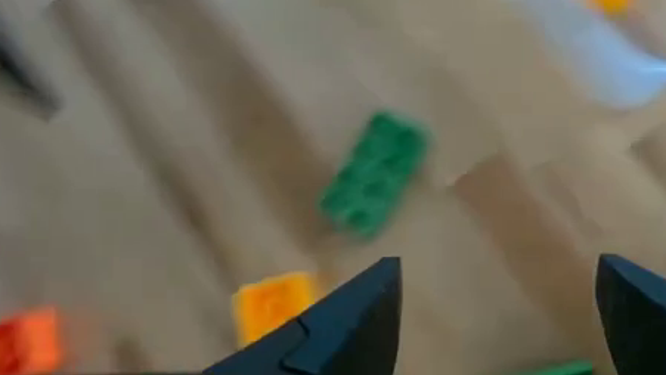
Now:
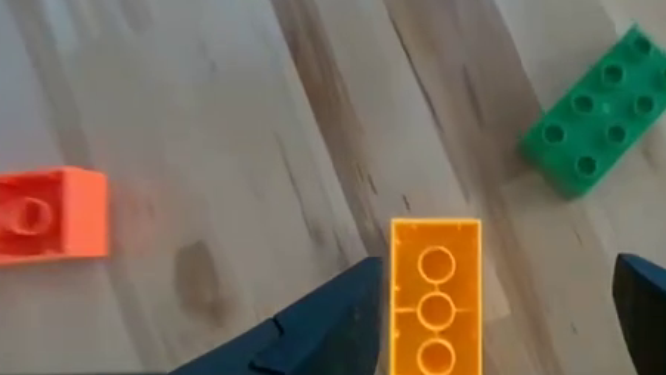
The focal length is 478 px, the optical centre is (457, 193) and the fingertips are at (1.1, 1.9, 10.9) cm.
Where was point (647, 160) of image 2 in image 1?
[424, 192]
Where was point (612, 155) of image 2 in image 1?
[390, 199]
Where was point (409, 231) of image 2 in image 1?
[252, 295]
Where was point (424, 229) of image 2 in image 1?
[262, 291]
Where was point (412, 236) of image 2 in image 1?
[255, 299]
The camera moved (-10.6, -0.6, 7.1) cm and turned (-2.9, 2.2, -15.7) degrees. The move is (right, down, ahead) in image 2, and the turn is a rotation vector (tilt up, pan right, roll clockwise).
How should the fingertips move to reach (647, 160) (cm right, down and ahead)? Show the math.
Match in image 1: (424, 192)
Lens distortion: small
Corrected for the turn = (424, 192) rotated by (2.9, -2.2, 15.7) degrees = (410, 157)
Disparity in x = 410 - 647 = -237 px
Pixels from centre = 410 - 457 = -47 px
Depth = (focal length * move right - pixels from centre * move ahead) / disparity = (478 * (-10.6) - (-47) * 7.1) / (-237) = (-5066.8 - (-333.7)) / (-237) = -4733.1 / (-237) = 20.0 cm
Right of the camera = (x - centre x) * depth / focal length = (647 - 457) * 20.0 / 478 = 7.9 cm
Down from the camera = (y - centre y) * depth / focal length = (160 - 193) * 20.0 / 478 = -1.4 cm
Offset = (right, down, depth) - fingertips = (7.9, -1.4, 20.0) - (1.1, 1.9, 10.9) = (6.8, -3.3, 9.1) cm
Between the fingers? no
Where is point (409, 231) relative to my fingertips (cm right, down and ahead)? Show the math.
Match in image 1: (252, 295)
Lens distortion: small
Corrected for the turn = (252, 295) rotated by (2.9, -2.2, 15.7) degrees = (214, 210)
Disparity in x = 214 - 409 = -195 px
Pixels from centre = 214 - 457 = -243 px
Depth = (focal length * move right - pixels from centre * move ahead) / disparity = (478 * (-10.6) - (-243) * 7.1) / (-195) = (-5066.8 - (-1725.3)) / (-195) = -3341.5 / (-195) = 17.1 cm
Right of the camera = (x - centre x) * depth / focal length = (409 - 457) * 17.1 / 478 = -1.7 cm
Down from the camera = (y - centre y) * depth / focal length = (231 - 193) * 17.1 / 478 = 1.4 cm
Offset = (right, down, depth) - fingertips = (-1.7, 1.4, 17.1) - (1.1, 1.9, 10.9) = (-2.8, -0.5, 6.2) cm
Between the fingers? no
